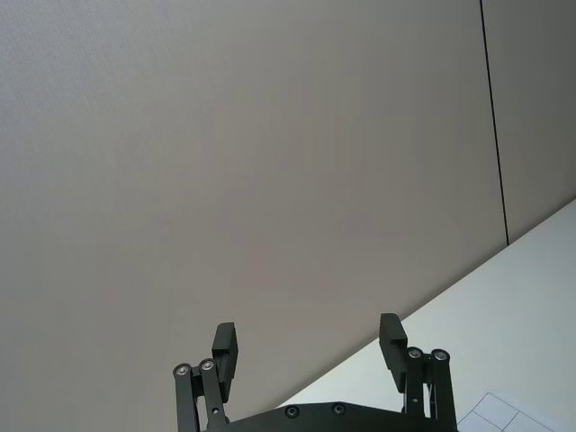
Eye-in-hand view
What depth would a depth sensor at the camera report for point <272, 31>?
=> 31.9 centimetres
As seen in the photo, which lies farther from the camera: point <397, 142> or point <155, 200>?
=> point <397, 142>
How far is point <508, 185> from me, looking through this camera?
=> 53.1 centimetres
